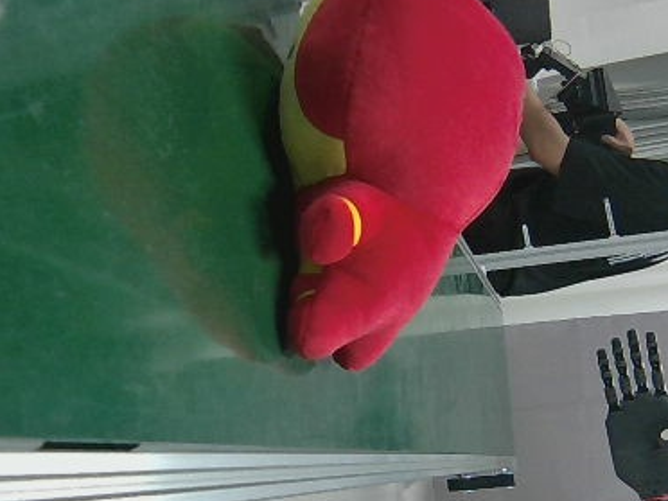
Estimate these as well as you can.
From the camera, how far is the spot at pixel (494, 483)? I'd estimate 137.8 centimetres.
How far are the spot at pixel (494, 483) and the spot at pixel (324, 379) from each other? The distance is about 105.6 centimetres.
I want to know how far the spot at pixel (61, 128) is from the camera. Estimated at 21.7 centimetres.
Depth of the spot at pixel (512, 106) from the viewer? Close to 38.7 centimetres.
